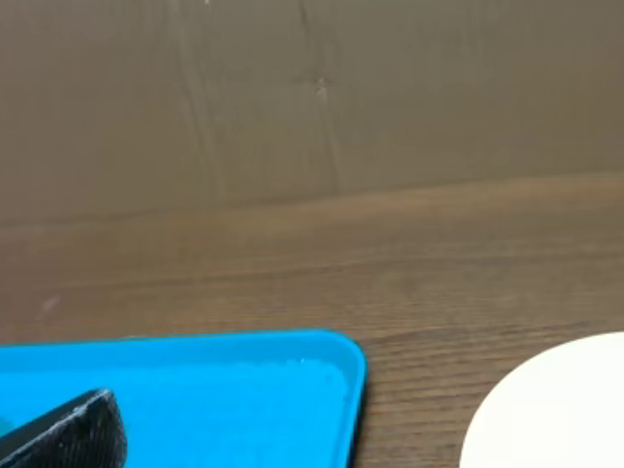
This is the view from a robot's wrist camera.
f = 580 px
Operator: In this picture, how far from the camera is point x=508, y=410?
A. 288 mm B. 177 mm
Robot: A
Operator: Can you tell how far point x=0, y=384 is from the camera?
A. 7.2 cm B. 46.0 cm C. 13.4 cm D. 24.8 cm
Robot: B
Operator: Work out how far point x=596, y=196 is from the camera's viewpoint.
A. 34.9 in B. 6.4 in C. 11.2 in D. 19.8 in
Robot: D
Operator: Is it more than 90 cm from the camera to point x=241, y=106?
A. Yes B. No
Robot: B
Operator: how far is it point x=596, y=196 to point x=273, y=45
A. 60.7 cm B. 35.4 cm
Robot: B
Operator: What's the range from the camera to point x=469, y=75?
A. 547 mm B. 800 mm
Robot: A
